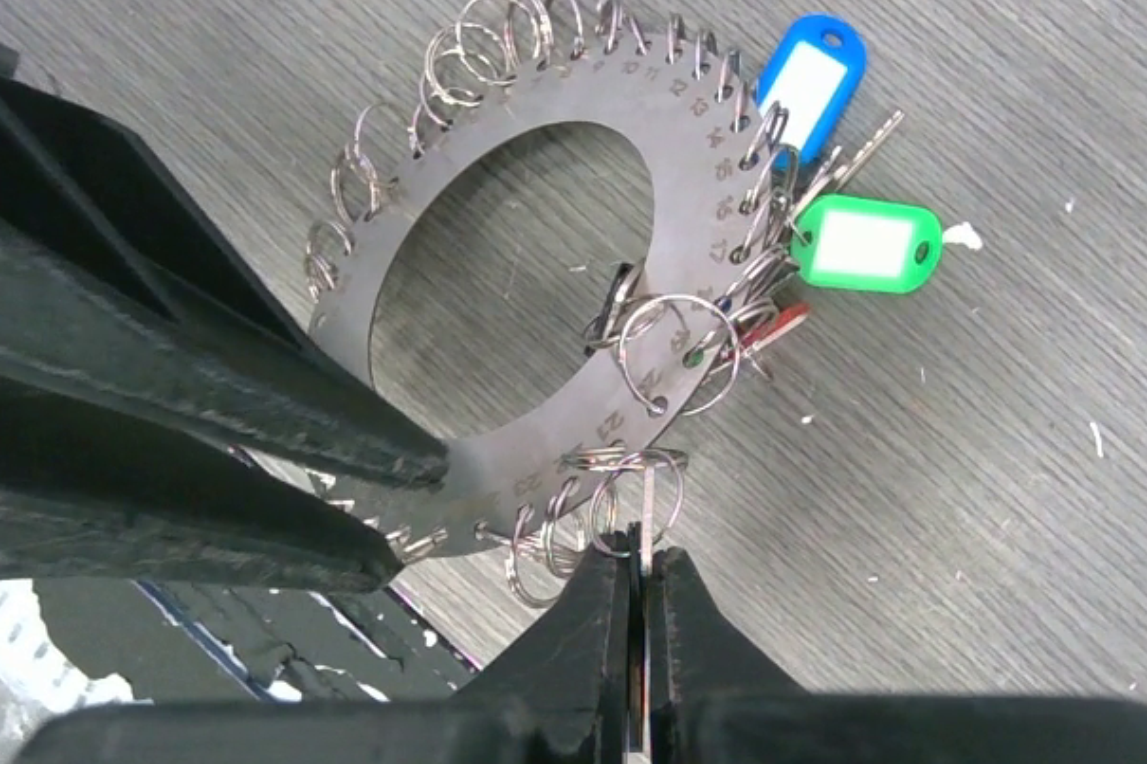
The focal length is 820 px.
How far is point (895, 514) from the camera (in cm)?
23.0
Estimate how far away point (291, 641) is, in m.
0.271
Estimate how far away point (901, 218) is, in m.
0.197
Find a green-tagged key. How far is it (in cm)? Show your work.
Pixel: (867, 243)
Edges: (860, 289), (874, 199)
Span in the image = sqrt((874 - 860)^2 + (289 - 199)^2) = 91 px
True span ≈ 2.1 cm
Distance from the camera = focal length * true span / span in the image = 820 * 2.1 / 91 = 18.9 cm
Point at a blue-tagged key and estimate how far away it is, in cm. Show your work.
Pixel: (812, 76)
Edges: (773, 61), (846, 104)
Span in the image = sqrt((846 - 773)^2 + (104 - 61)^2) = 85 px
True span ≈ 2.1 cm
Distance from the camera = focal length * true span / span in the image = 820 * 2.1 / 85 = 20.3 cm
